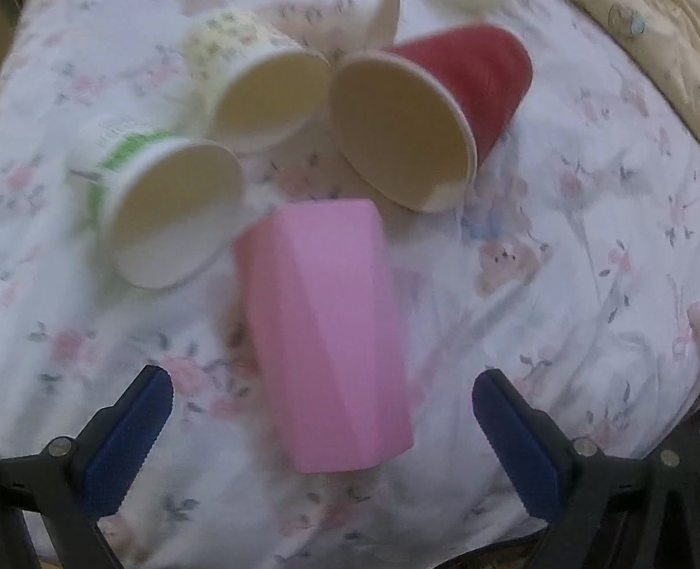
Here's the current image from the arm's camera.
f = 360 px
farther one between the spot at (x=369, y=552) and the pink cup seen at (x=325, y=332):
The spot at (x=369, y=552).
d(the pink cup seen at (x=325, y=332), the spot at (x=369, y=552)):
125 mm.
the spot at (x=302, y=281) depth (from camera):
119 mm.
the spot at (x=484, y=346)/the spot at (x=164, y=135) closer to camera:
The spot at (x=164, y=135).
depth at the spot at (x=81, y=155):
122 mm.
